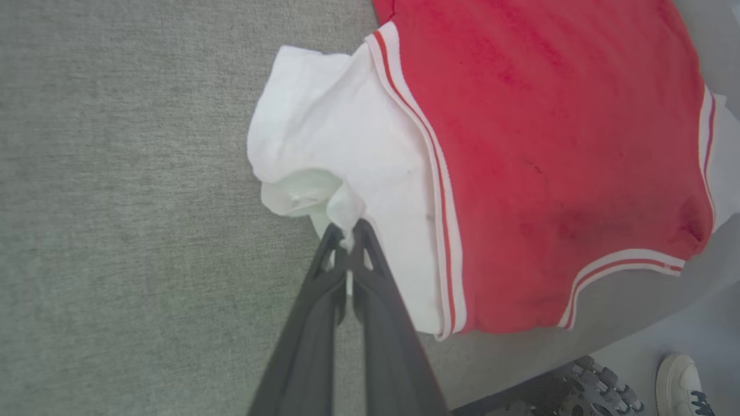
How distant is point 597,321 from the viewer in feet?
0.72

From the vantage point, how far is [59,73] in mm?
120

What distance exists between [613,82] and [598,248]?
12.2 centimetres

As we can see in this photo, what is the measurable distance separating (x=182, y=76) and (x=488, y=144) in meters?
0.16

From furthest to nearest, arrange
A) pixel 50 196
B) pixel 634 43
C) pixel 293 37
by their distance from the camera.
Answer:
pixel 634 43 > pixel 293 37 > pixel 50 196

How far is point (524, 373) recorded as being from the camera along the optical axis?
196 millimetres

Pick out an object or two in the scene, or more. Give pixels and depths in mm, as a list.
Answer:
- white cloth (338, 152): 148 mm

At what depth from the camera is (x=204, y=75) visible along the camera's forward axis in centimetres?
13.9

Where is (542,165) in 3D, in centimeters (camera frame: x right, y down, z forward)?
(10.4, -2.6, 19.1)

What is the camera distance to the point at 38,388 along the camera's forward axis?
109 mm

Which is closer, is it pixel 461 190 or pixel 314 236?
pixel 314 236

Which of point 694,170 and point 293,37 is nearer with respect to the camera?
point 293,37

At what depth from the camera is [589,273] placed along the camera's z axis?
201 mm

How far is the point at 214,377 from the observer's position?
13.2 centimetres

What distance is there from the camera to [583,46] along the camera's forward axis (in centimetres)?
21.7

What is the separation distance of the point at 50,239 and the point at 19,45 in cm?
8.2

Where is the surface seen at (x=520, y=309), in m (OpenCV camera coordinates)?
(0.085, 0.057, 0.178)

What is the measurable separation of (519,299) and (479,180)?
0.231ft
